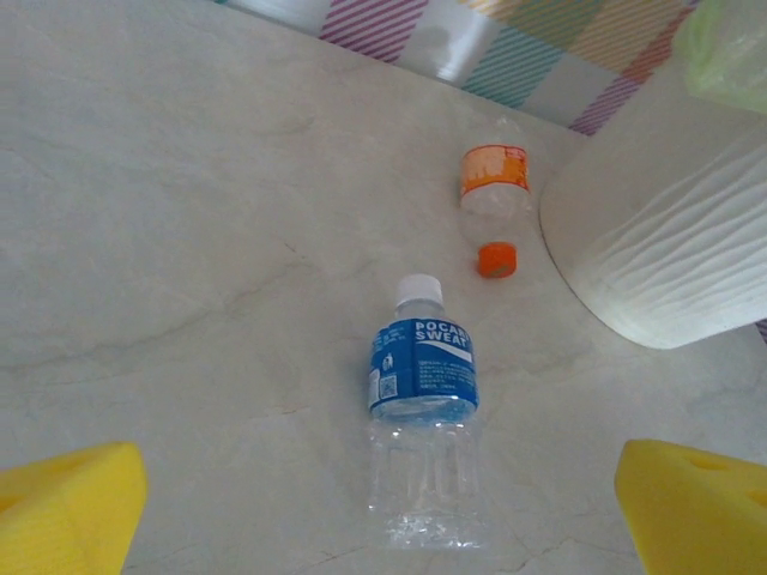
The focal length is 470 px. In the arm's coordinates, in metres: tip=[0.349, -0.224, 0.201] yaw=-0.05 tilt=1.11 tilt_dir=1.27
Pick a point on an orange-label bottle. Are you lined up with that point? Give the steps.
Orange-label bottle: at (493, 186)
Going straight down, the gripper lands at: (211, 548)
Error right in the picture ~ 0.169 m
Error up in the picture ~ 0.270 m
Picture right, in the arm's axes = (cos(yaw), sin(yaw)) = (cos(-0.05), sin(-0.05)) = (0.999, -0.050)
Picture up, in the arm's axes = (-sin(yaw), cos(yaw)) = (0.050, 0.999)
Move = error right * picture right + error up * picture up = 0.169 * (0.999, -0.050) + 0.270 * (0.050, 0.999) = (0.182, 0.261) m
New position = tip + move = (0.349, -0.224) + (0.182, 0.261) = (0.531, 0.037) m
Length of the move = sqrt(0.182**2 + 0.261**2) = 0.318 m
Lined up (within 0.02 m)? 0.318 >= 0.02, so no
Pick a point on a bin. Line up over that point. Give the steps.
Bin: at (659, 252)
Going straight down, the gripper lands at: (211, 548)
Error right in the picture ~ 0.287 m
Error up in the picture ~ 0.209 m
Picture right, in the arm's axes = (cos(yaw), sin(yaw)) = (cos(-0.05), sin(-0.05)) = (0.999, -0.050)
Picture up, in the arm's axes = (-sin(yaw), cos(yaw)) = (0.050, 0.999)
Move = error right * picture right + error up * picture up = 0.287 * (0.999, -0.050) + 0.209 * (0.050, 0.999) = (0.297, 0.194) m
New position = tip + move = (0.349, -0.224) + (0.297, 0.194) = (0.646, -0.030) m
Length of the move = sqrt(0.297**2 + 0.194**2) = 0.355 m
Lined up before moving (within 0.02 m)? 0.355 >= 0.02, so no
